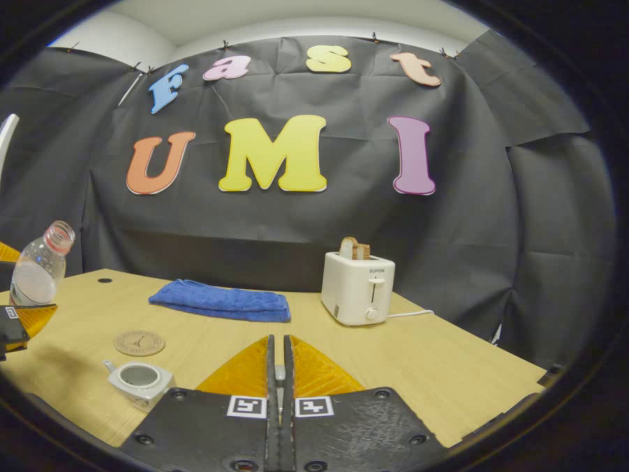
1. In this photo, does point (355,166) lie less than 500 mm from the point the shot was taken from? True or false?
False
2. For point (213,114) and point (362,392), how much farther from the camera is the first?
Roughly 602 mm
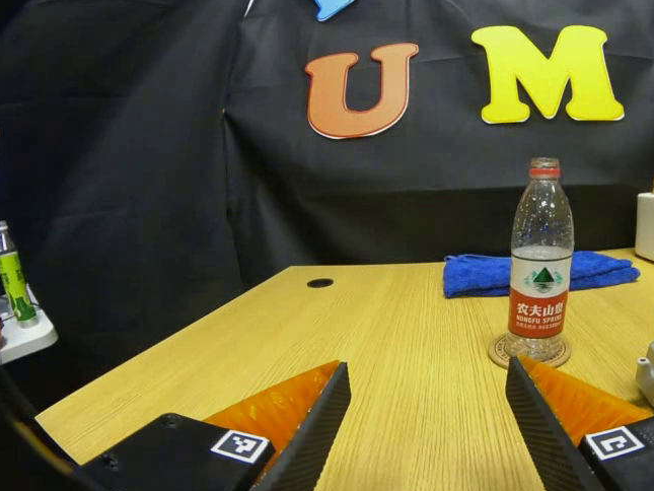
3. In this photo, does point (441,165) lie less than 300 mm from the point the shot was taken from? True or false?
False
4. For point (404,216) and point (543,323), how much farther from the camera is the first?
Roughly 460 mm
